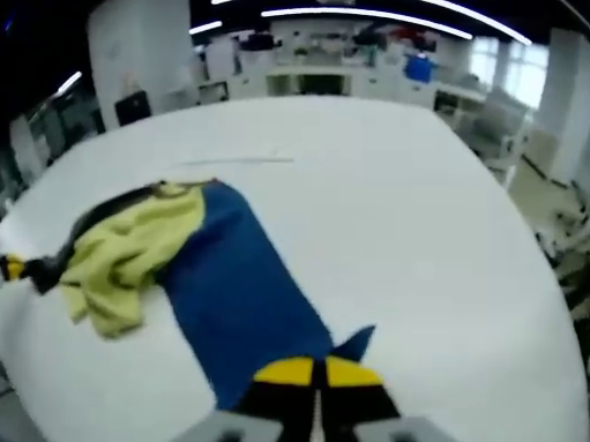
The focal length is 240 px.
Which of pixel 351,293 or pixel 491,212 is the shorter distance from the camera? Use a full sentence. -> In the depth comparison of pixel 351,293 and pixel 491,212, the closer one is pixel 351,293.
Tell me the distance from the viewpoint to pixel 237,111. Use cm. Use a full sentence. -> Pixel 237,111 is at a depth of 82.0 centimeters.
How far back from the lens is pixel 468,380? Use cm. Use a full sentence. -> The range from the camera to pixel 468,380 is 13.8 centimeters.
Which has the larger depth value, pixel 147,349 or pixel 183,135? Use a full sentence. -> In this photo, of pixel 147,349 and pixel 183,135, the more distant one is pixel 183,135.
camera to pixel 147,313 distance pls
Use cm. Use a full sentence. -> Pixel 147,313 is at a depth of 21.8 centimeters.
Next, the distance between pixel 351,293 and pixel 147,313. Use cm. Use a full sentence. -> A string stretched from pixel 351,293 to pixel 147,313 would measure 22.3 centimeters.
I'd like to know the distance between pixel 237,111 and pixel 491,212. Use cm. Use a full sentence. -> The Euclidean distance from pixel 237,111 to pixel 491,212 measures 84.1 centimeters.
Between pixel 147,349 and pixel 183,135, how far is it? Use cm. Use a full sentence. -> The segment joining pixel 183,135 and pixel 147,349 has a length of 66.0 centimeters.
